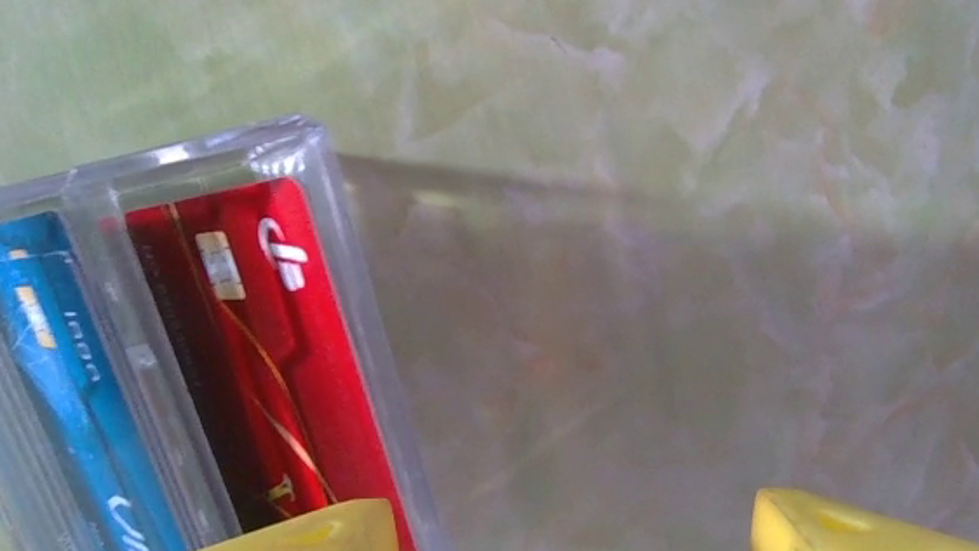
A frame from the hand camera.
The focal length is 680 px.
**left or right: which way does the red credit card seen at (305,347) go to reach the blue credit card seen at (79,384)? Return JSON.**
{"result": "left"}

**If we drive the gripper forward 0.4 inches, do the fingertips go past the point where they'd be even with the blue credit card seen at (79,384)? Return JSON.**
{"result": false}

